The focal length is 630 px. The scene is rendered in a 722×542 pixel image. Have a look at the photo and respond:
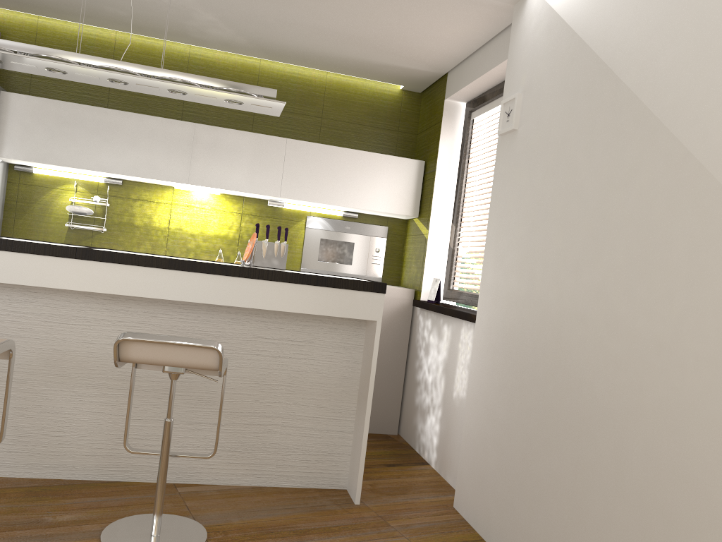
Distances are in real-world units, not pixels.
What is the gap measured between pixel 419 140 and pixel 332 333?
2249 millimetres

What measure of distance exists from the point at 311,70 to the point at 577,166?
2.90 metres

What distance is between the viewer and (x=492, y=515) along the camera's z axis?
2.88 meters

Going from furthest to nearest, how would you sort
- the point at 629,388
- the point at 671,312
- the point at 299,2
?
the point at 299,2 → the point at 629,388 → the point at 671,312

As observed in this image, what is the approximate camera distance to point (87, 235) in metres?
4.53

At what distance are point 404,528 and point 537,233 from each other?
151cm

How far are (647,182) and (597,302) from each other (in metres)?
0.46

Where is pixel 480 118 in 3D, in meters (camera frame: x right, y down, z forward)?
(2.47, -3.15, 12.94)

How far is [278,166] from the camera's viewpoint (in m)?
4.50

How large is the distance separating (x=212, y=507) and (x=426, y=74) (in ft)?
10.7

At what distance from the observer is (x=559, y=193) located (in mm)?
2638

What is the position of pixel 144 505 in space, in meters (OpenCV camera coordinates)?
(-0.99, 1.07, 2.86)

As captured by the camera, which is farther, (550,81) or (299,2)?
(299,2)

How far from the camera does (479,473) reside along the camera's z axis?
10.0 feet

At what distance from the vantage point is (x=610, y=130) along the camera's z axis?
7.66ft

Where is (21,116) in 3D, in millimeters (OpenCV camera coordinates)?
(-2231, -1013, 4110)

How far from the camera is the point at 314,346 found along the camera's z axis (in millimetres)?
3311

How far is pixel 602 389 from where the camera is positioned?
220 centimetres

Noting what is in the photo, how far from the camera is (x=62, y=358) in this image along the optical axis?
9.94 ft

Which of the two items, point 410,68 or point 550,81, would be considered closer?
point 550,81

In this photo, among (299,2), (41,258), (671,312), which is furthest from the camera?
(299,2)

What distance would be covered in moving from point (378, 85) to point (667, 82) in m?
3.18

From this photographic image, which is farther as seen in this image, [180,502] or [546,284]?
[180,502]
